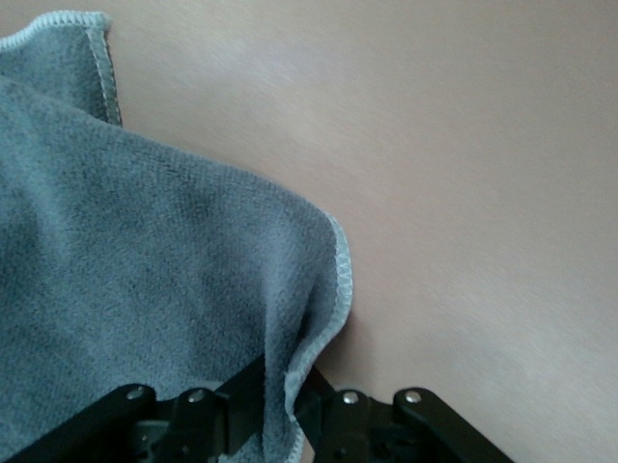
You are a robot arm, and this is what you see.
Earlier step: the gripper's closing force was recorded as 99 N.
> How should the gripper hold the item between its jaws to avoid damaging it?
Grip it gently without snagging the stitching
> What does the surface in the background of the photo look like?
It is a plain, smooth, beige surface with a slight sheen.
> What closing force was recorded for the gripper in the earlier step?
99 N
> What is the Euclidean distance between the spot at column 476, row 434 and the towel near column 146, row 280? Round it.
5 inches
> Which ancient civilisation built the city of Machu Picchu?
Machu Picchu was built by the Inca civilisation.
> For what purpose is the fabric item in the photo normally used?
Wiping and drying surfaces
